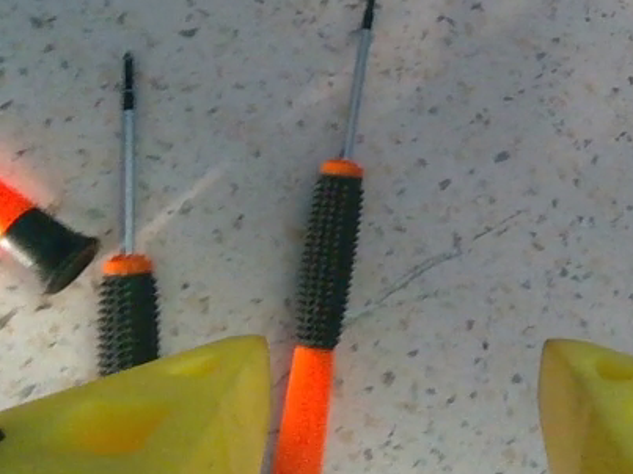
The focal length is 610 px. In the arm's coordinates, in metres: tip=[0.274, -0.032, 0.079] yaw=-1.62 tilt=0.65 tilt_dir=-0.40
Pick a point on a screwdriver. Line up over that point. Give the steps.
Screwdriver: at (330, 234)
Going straight down, the gripper lands at: (344, 317)
Offset right in the picture ≈ -0.004 m
Offset up in the picture ≈ 0.020 m
Picture right, in the arm's axes = (cos(yaw), sin(yaw)) = (cos(-1.62), sin(-1.62)) = (-0.049, -0.999)
Picture up, in the arm's axes = (-sin(yaw), cos(yaw)) = (0.999, -0.049)
Move = offset right × picture right + offset up × picture up = -0.004 × (-0.049, -0.999) + 0.020 × (0.999, -0.049) = (0.020, 0.003) m
Target = tip + move = (0.274, -0.032) + (0.020, 0.003) = (0.294, -0.029) m
Length of the move = √(0.020² + 0.003²) = 0.02022 m
Lined up to begin with (within 0.02 m)? 0.02022 ≥ 0.02, so no
